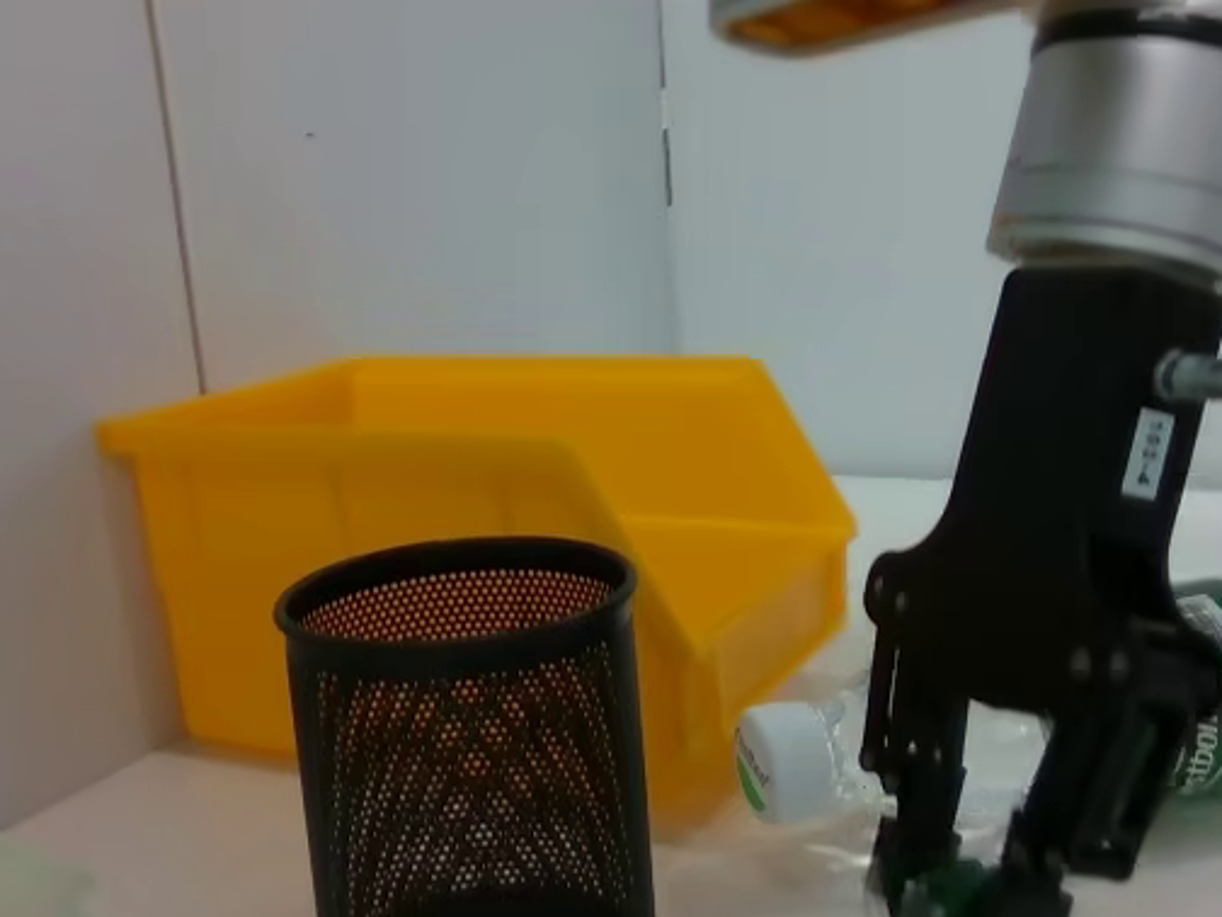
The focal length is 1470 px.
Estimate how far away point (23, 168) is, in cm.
46.3
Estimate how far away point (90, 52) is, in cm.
48.5
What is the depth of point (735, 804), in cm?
44.0
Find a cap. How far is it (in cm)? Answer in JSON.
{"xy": [781, 760], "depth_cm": 37.8}
